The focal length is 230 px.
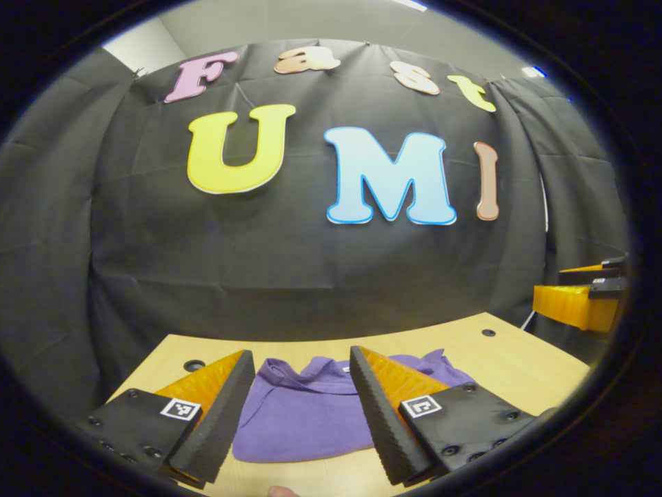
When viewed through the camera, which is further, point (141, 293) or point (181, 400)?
point (141, 293)

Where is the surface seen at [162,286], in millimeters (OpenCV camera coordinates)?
(-548, 140, 559)

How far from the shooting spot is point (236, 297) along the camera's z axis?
1.901 ft

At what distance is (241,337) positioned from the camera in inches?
23.30

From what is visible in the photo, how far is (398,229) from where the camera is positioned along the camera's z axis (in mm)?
612

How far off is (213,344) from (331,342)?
1.147 ft

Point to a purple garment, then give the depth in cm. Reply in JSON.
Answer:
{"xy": [301, 418], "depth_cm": 27.6}

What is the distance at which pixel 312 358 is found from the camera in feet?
1.680

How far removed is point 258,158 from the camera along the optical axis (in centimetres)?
57.8

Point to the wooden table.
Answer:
(516, 359)

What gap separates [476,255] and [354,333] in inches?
20.80

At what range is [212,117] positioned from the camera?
56.0 cm

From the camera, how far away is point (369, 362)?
0.114 metres

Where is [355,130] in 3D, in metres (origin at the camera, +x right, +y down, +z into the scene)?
(0.086, -0.402, 0.579)

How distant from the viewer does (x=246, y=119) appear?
0.577m

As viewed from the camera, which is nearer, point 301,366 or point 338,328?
point 301,366

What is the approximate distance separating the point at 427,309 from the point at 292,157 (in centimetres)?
68.7

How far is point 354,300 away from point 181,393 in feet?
1.915
